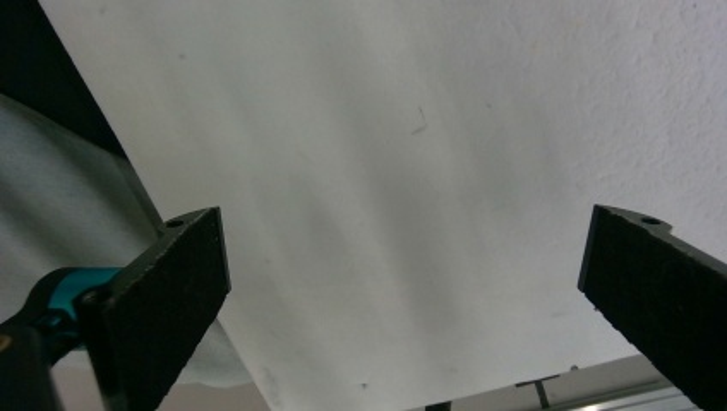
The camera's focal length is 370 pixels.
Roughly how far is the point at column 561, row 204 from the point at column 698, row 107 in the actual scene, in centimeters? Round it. The distance is about 5 cm.
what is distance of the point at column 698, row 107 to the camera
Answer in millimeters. Depth: 112 mm.
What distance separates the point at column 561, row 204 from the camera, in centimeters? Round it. 12 cm from the camera.
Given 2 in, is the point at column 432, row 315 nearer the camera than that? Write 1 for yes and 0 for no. 0
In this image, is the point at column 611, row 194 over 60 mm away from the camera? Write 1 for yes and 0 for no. 1
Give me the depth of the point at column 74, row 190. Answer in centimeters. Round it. Looks like 29 cm.
